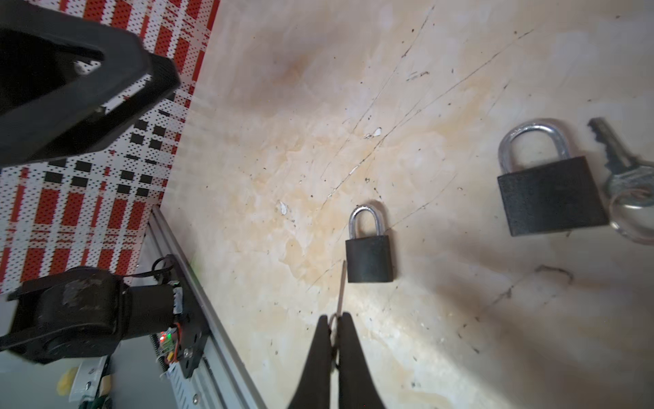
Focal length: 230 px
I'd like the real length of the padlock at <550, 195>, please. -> 5.4 cm
